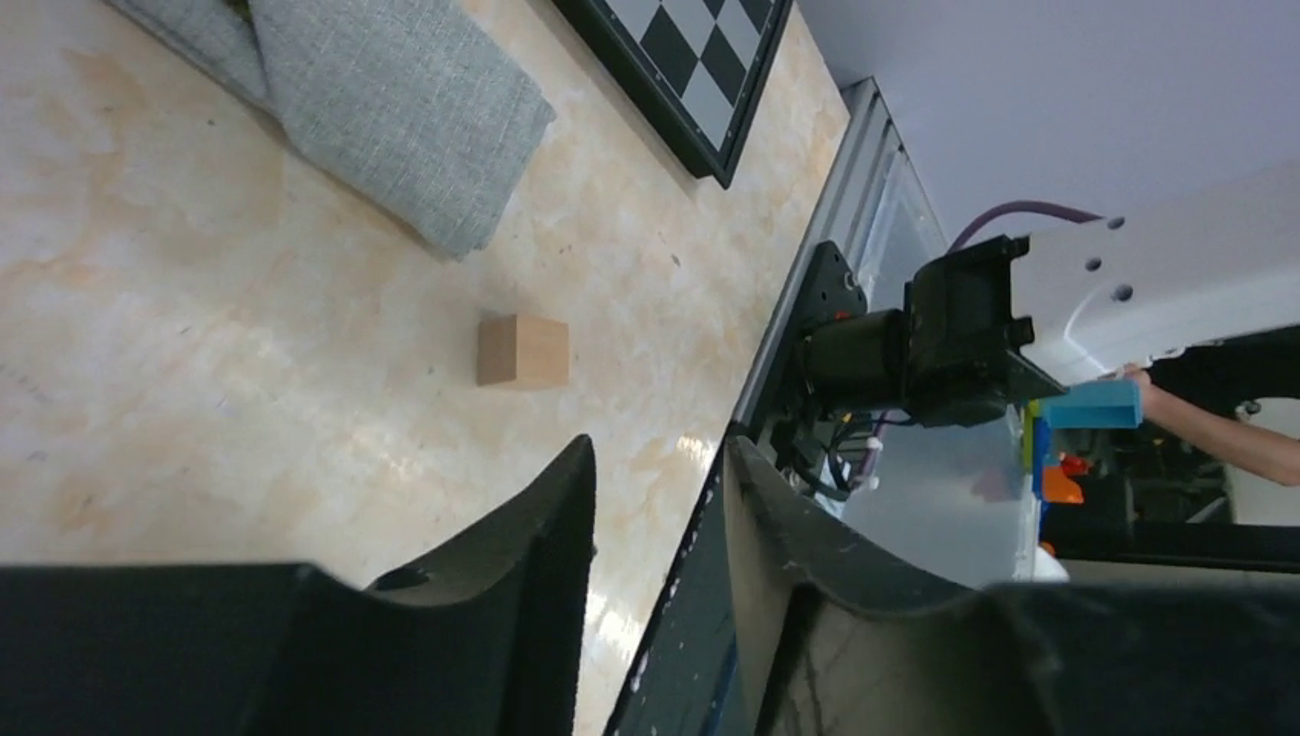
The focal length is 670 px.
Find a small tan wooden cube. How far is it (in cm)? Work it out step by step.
Location: (521, 348)
Edges: (477, 351), (569, 351)
Size in the image = 569 − 477 = 92 px
True size ≈ 3.5 cm
Depth = focal length × true size / size in the image = 670 × 3.5 / 92 = 25.5 cm
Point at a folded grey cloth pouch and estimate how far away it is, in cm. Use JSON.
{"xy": [384, 108], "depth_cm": 21.0}
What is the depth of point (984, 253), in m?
0.333
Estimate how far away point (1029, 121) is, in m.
0.579
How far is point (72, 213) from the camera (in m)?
0.170
